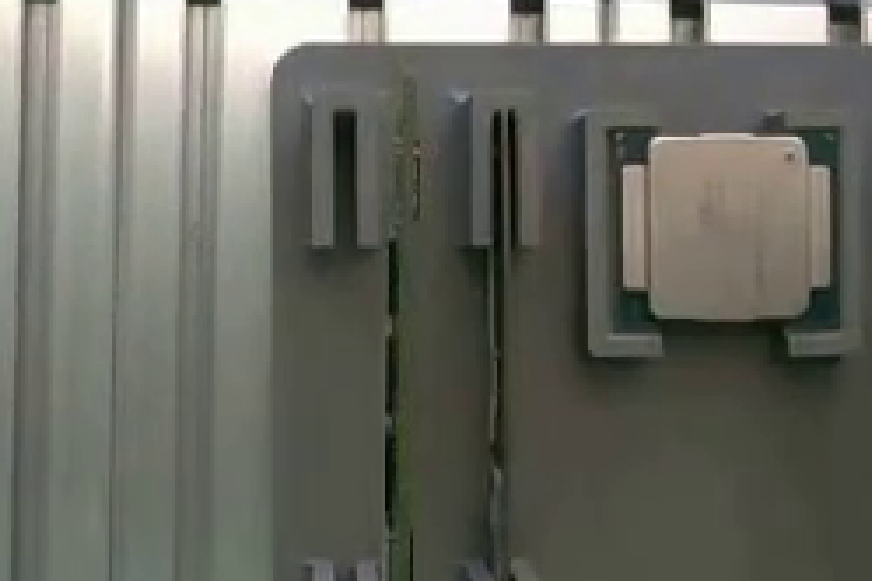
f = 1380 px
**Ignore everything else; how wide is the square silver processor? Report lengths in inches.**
1.9 inches wide.

